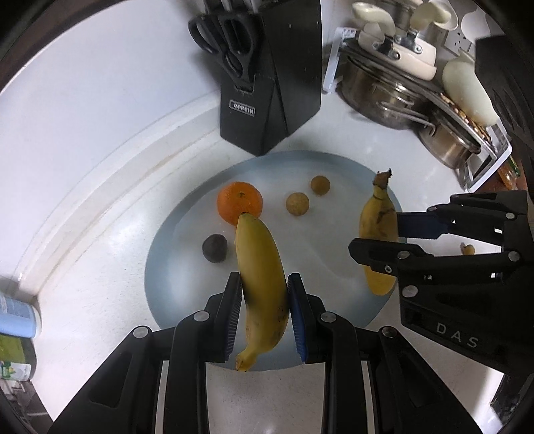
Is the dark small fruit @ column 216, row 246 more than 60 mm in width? no
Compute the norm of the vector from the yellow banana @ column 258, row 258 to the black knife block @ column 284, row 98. The black knife block @ column 284, row 98 lies at a distance from the yellow banana @ column 258, row 258 of about 202 mm.
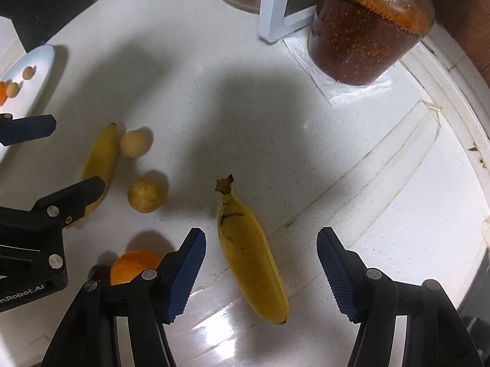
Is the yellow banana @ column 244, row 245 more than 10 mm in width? yes
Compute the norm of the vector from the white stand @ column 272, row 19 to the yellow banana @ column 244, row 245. The yellow banana @ column 244, row 245 lies at a distance from the white stand @ column 272, row 19 of about 185 mm.
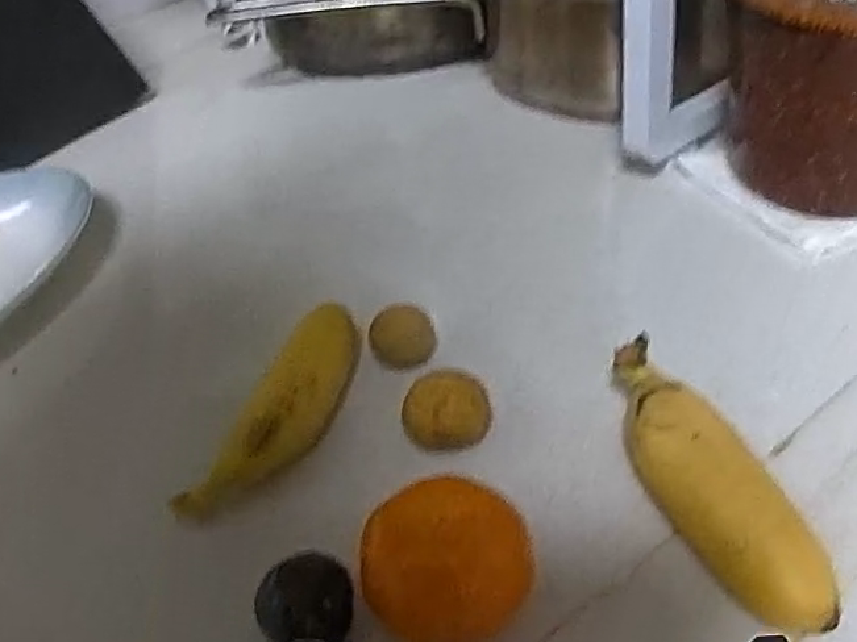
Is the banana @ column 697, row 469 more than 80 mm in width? no
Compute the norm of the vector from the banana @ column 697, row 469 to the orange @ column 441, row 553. The orange @ column 441, row 553 lies at a distance from the banana @ column 697, row 469 of about 76 mm.
